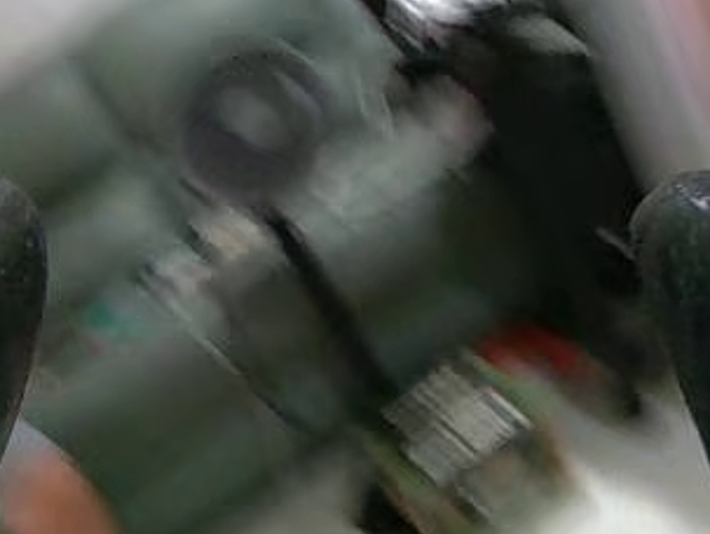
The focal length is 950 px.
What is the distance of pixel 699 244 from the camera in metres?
0.091

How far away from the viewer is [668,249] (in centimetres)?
9.8

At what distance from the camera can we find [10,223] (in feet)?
0.294

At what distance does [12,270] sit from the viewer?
0.292 feet
